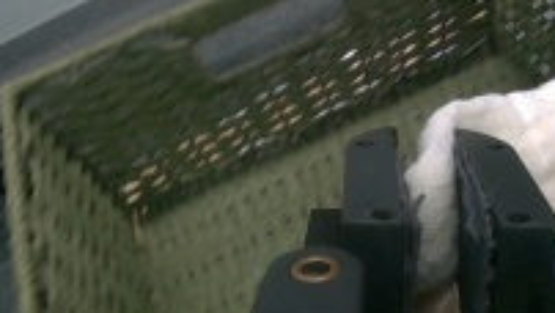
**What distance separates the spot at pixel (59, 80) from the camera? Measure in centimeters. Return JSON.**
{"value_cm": 30}

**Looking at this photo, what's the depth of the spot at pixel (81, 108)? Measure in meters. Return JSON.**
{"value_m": 0.32}

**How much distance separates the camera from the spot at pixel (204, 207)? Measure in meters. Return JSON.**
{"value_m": 0.37}

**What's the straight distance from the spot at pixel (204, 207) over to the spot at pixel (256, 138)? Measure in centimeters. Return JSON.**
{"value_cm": 5}

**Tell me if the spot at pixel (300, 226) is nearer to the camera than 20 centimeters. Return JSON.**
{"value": false}

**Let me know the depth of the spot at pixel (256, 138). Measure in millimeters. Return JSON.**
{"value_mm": 372}

